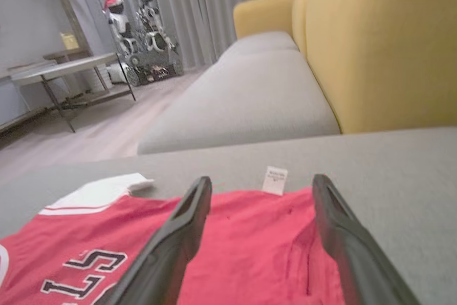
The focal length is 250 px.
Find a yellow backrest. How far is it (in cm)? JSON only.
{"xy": [411, 24], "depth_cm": 44.1}
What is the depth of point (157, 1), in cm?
330.7
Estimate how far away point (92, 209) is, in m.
0.347
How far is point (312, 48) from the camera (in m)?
1.111
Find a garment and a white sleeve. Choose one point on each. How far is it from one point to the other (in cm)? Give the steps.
Garment: pixel (261, 280), depth ≈ 22.5 cm
White sleeve: pixel (97, 195), depth ≈ 37.2 cm
Offset across the image ≈ 24.9 cm
Depth offset = 37.2 - 22.5 = 14.7 cm
Total distance = √(offset across the image² + depth offset²) = √(24.9² + 14.7²) = 28.9 cm
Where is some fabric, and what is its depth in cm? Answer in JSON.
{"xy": [261, 90], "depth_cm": 78.9}
